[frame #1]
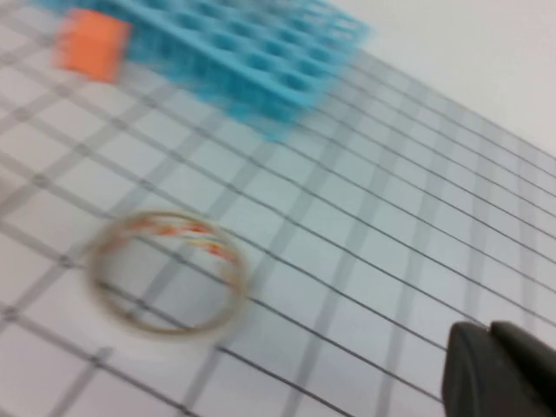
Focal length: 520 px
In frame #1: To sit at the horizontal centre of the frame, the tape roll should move right.
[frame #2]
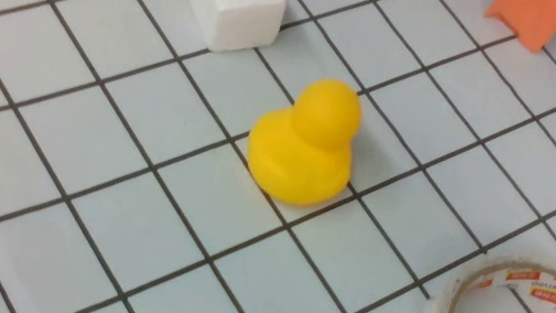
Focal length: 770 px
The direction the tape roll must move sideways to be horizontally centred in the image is left.
